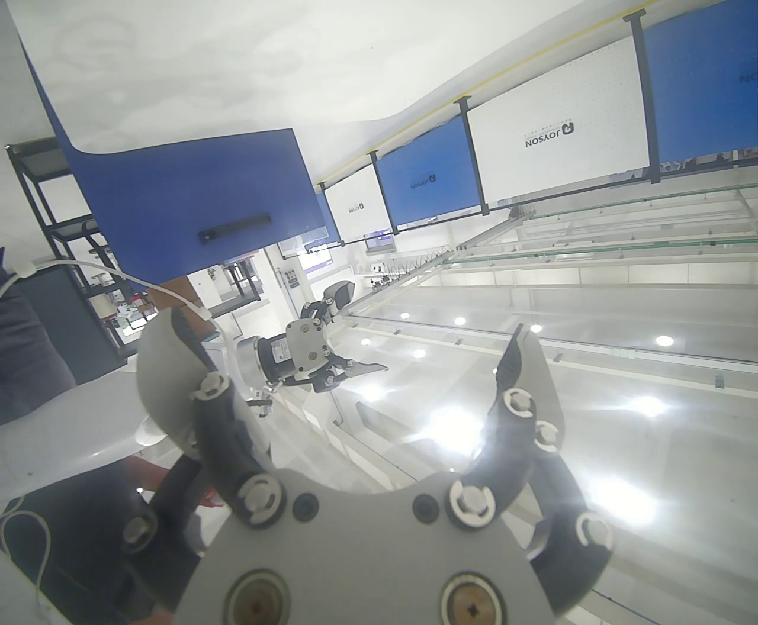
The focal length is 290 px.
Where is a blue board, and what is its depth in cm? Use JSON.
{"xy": [427, 176], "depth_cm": 342.1}
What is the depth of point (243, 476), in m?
0.067
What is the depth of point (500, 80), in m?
2.476
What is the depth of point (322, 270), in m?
7.301
